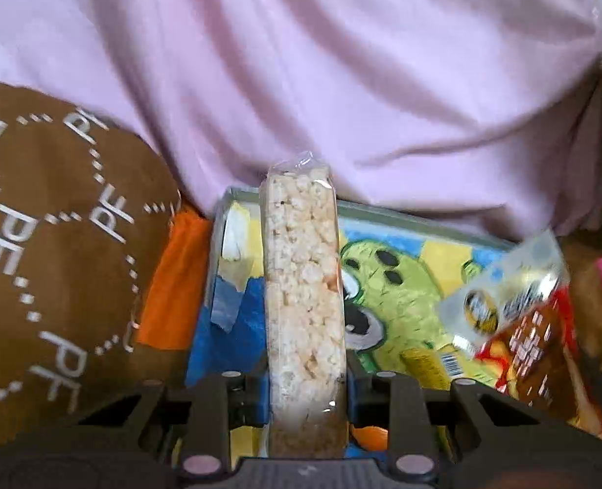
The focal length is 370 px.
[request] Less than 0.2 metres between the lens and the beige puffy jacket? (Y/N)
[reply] The camera can't see the beige puffy jacket from here.
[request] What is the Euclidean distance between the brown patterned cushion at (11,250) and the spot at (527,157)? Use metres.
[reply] 0.523 metres
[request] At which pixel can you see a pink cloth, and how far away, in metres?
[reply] (306,64), 0.287 metres
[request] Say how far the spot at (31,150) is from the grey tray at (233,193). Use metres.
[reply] 0.175 metres
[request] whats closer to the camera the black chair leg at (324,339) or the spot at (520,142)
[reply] This photo doesn't show any black chair leg.
